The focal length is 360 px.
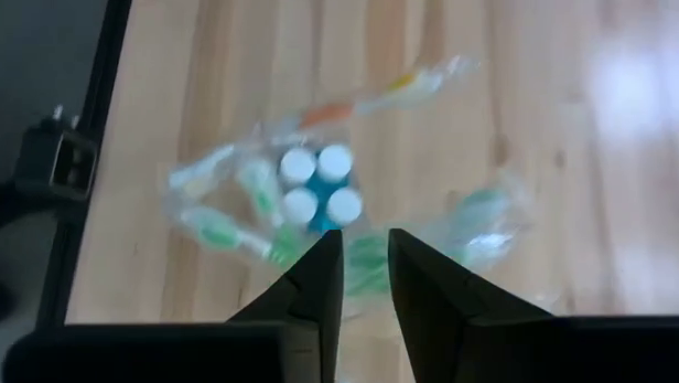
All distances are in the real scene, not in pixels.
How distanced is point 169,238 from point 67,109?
14.5 centimetres

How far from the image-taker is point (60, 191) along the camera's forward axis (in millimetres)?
261

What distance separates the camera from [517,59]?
39.2 centimetres

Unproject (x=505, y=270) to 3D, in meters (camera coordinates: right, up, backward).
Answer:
(0.158, -0.076, -0.344)

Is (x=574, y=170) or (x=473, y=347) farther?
(x=574, y=170)

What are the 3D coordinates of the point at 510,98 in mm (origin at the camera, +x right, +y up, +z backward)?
(182, 98, -381)

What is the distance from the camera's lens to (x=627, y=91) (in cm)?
40.5

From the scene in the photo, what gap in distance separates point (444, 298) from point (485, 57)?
38.1cm

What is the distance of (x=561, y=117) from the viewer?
386mm

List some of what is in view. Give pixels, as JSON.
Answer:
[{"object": "green wrapped toothbrush", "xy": [368, 254]}]

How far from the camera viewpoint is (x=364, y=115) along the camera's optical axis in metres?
0.352

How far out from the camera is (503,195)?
0.359 meters

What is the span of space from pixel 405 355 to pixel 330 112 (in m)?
0.232

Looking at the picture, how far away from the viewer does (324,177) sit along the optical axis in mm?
243

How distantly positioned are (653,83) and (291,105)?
16.37 inches

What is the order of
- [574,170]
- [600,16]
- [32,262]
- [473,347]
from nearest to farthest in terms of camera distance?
[473,347] < [32,262] < [574,170] < [600,16]

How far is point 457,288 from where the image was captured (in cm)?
7.1
